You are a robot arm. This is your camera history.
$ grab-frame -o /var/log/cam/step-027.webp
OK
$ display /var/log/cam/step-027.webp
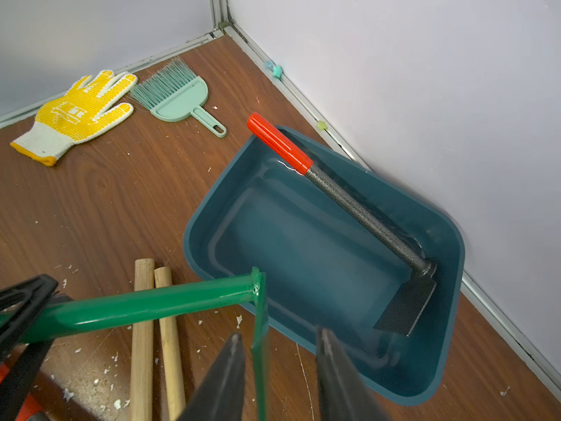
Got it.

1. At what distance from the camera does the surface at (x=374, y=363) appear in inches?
13.0 inches
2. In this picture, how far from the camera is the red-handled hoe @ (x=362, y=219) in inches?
14.2 inches
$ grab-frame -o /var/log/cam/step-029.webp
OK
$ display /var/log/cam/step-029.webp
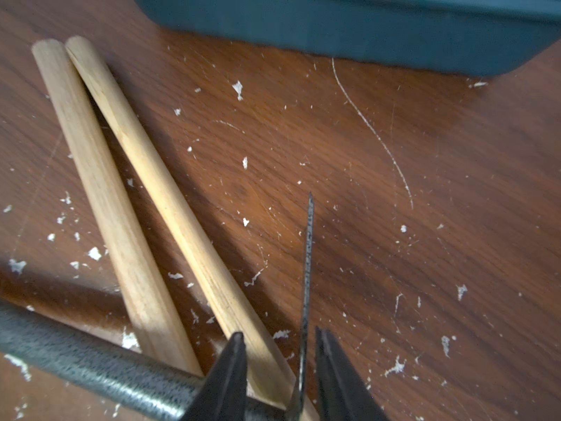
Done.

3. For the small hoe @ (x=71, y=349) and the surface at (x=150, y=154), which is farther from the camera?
the surface at (x=150, y=154)
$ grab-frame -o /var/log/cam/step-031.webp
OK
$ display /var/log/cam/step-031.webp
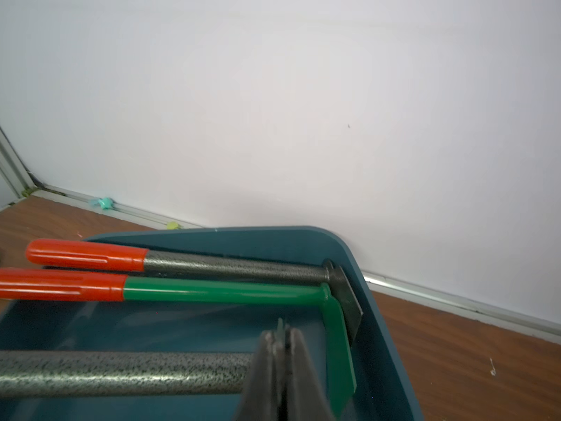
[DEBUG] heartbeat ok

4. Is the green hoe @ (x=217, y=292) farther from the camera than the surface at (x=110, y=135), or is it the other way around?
the surface at (x=110, y=135)
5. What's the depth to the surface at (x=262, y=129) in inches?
11.7 inches
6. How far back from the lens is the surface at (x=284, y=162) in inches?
12.3 inches
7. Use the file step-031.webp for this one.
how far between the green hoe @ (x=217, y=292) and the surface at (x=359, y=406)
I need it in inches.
6.8 inches
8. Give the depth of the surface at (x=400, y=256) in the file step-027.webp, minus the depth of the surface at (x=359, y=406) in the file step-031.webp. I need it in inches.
5.5 inches
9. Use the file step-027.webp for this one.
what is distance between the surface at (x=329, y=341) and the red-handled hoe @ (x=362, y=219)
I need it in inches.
11.6 inches
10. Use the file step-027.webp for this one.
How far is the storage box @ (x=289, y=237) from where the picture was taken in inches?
15.3 inches
